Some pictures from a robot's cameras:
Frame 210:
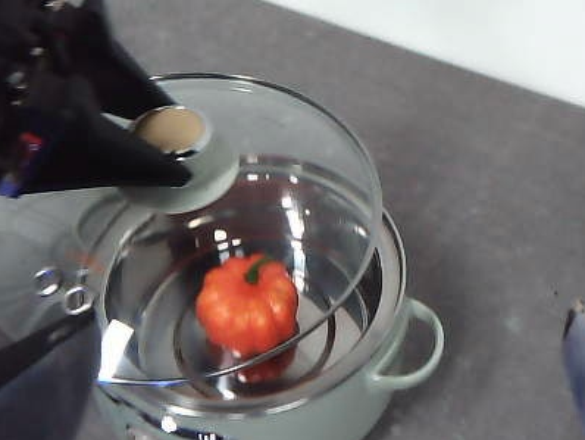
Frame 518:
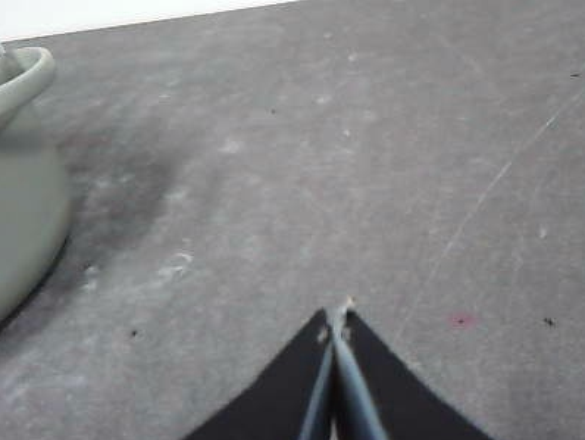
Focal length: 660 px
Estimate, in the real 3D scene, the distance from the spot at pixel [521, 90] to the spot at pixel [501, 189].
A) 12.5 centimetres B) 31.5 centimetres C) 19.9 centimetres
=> A)
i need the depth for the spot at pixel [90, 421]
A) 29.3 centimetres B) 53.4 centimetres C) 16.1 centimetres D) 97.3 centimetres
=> A)
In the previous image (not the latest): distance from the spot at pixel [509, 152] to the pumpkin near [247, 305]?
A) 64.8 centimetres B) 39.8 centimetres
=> B)
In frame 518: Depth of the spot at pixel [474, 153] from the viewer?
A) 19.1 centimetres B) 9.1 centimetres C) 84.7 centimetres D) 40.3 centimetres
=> D)
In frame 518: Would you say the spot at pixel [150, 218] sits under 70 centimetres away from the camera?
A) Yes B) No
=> A)
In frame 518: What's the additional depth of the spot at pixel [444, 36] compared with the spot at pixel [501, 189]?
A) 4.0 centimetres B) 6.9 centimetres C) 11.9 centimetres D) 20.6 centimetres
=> D)
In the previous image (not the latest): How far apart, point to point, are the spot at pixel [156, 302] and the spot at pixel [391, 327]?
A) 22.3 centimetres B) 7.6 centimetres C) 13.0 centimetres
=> A)
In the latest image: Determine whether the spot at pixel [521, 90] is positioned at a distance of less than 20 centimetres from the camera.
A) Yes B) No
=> B)
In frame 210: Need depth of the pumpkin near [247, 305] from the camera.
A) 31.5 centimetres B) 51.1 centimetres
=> B)
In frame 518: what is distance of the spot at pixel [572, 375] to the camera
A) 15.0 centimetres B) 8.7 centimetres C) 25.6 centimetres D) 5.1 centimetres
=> C)
